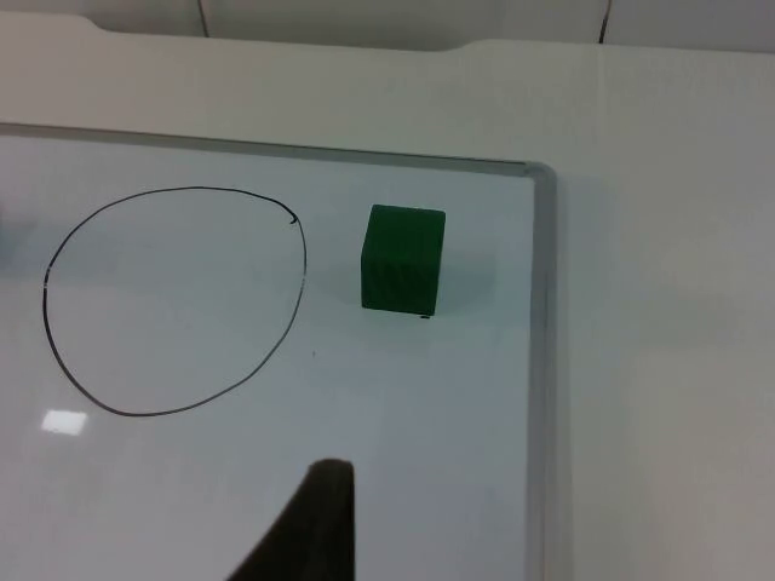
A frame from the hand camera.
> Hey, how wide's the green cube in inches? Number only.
1.9
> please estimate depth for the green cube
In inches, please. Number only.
17.8
